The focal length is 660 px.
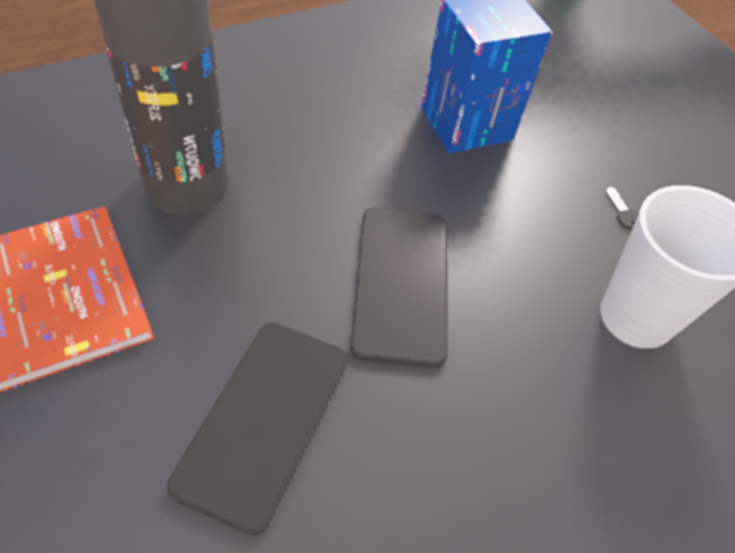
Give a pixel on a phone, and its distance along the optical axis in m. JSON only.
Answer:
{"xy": [259, 428], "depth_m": 0.457}

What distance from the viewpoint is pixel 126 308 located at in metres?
0.503

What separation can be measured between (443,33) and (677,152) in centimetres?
27.5

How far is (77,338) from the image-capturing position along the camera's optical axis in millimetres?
484

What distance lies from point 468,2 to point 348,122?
0.519ft

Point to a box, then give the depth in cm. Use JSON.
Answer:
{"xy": [483, 67], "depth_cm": 58.5}

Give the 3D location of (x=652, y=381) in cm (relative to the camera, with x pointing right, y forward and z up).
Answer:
(22.2, 51.9, -8.2)

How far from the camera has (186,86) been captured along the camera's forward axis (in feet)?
1.585

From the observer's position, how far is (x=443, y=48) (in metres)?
0.620

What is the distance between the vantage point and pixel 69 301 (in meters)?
0.503

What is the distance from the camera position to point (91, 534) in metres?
0.412

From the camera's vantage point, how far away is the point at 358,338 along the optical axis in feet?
1.672

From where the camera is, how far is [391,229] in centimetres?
58.0

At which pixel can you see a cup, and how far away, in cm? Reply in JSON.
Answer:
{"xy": [667, 287], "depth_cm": 46.7}

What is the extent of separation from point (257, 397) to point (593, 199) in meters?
0.372

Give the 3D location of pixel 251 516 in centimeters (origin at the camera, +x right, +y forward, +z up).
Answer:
(-7.5, 42.0, -15.5)

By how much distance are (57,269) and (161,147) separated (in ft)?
0.417
